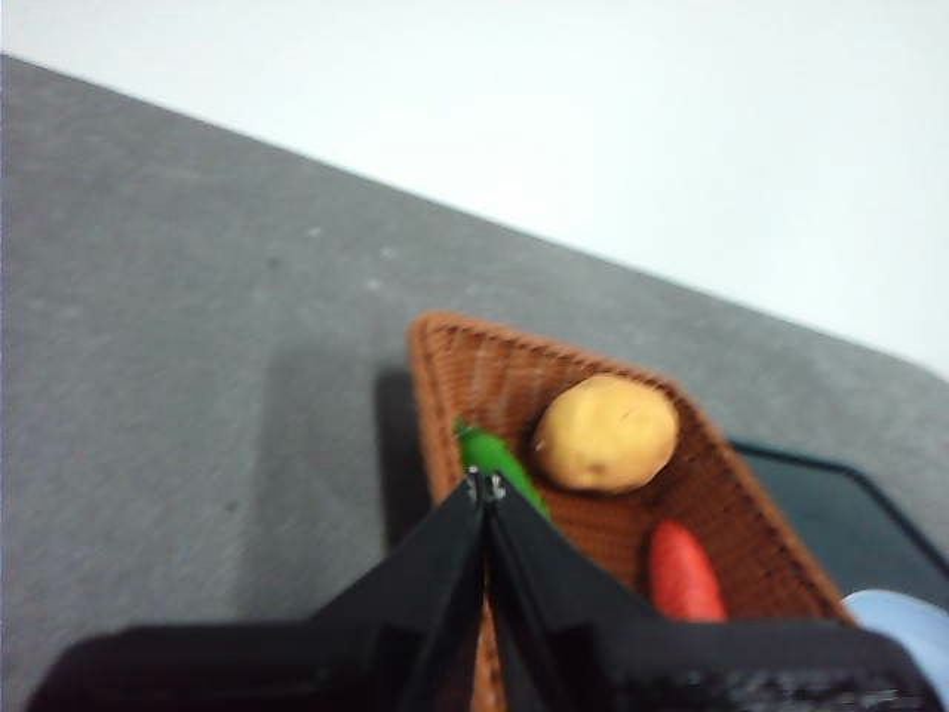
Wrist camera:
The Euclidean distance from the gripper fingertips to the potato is 228 mm.
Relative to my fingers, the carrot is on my right.
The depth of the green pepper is 325 mm.
